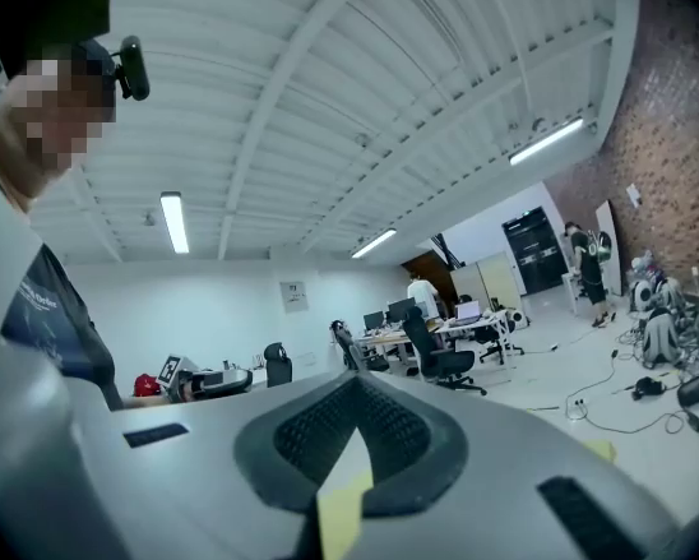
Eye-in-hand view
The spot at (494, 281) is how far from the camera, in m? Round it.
4.7 m
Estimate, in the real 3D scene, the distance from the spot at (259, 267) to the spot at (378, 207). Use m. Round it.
2.5 m
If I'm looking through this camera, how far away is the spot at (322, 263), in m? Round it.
4.3 m
